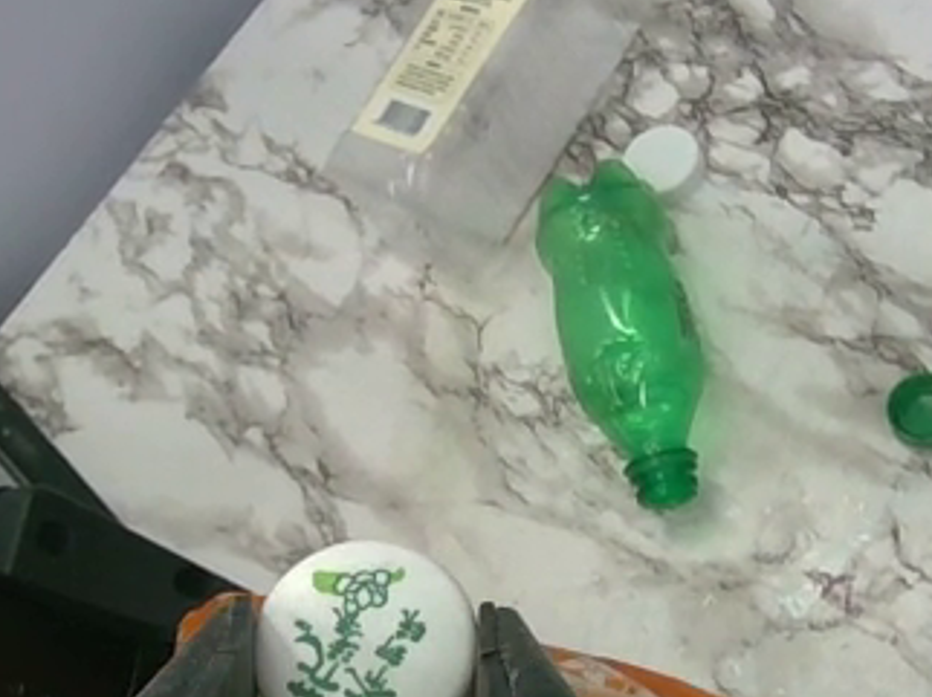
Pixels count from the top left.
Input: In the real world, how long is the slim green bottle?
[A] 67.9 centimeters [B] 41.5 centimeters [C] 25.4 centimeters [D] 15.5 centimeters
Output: D
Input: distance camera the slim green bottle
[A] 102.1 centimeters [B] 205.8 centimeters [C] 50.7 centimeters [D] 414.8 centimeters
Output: C
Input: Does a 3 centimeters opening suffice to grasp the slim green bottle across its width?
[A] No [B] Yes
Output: A
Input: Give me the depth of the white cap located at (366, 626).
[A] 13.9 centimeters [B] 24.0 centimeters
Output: A
